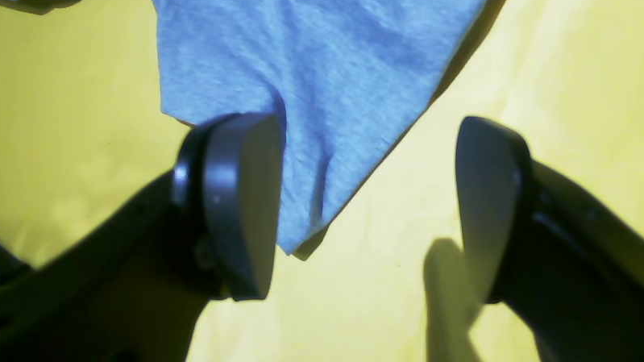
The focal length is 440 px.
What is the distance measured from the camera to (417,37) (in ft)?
0.831

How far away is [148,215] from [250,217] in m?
0.019

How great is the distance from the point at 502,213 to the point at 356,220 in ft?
0.570

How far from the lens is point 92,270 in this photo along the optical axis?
0.068 metres

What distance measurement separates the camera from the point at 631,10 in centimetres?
21.6

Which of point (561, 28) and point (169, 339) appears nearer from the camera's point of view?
point (169, 339)

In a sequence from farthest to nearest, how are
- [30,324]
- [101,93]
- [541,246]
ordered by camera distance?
[101,93]
[541,246]
[30,324]

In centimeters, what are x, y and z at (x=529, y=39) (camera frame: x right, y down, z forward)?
(11.5, -7.9, 23.2)

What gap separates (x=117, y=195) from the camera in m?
0.316

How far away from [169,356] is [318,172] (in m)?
0.187

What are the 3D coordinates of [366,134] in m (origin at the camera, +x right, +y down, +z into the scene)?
(0.027, -0.028, 0.259)

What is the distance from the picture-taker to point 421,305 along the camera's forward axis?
0.795ft

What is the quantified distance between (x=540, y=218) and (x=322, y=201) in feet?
0.630

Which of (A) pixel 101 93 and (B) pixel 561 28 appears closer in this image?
(B) pixel 561 28

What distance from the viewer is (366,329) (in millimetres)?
252

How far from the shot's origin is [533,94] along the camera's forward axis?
0.753 ft

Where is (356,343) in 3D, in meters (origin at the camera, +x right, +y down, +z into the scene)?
(0.020, 0.092, 0.253)

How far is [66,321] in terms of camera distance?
0.197ft

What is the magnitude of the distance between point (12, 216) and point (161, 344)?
328 millimetres

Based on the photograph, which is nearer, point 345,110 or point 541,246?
point 541,246

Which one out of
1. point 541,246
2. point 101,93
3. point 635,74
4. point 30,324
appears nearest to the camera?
point 30,324

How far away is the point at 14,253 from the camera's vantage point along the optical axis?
34.2 cm
